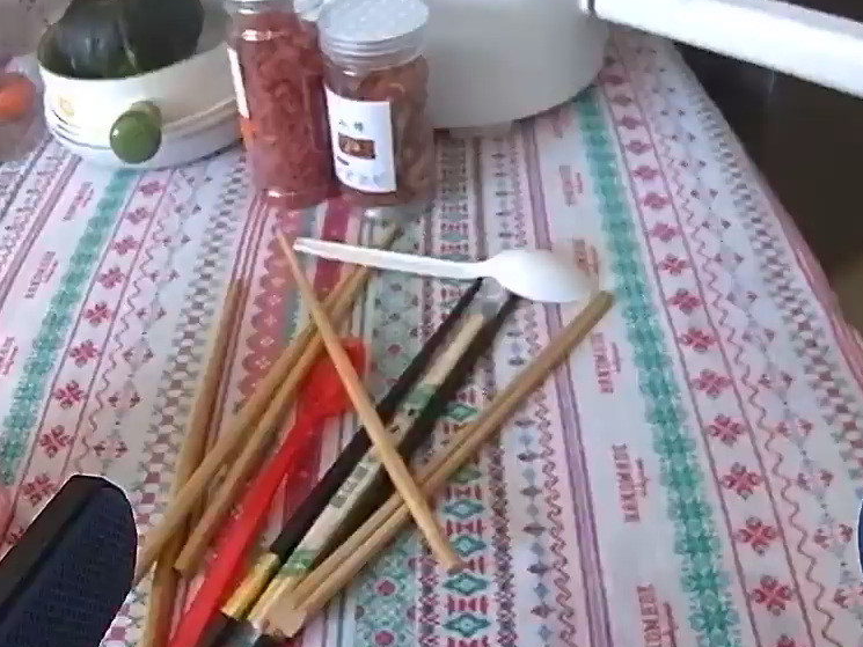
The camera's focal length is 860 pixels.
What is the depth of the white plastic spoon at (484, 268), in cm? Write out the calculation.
Real span ~ 16.0 cm
Edges: (296, 248), (590, 280)
Apparent span = sqrt((590 - 296)**2 + (280 - 248)**2) = 296 px
Depth = focal length * real span / apparent span = 860 * 16.0 / 296 = 46.5 cm
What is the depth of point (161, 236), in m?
0.478
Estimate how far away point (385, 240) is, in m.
0.473
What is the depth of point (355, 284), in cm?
44.3
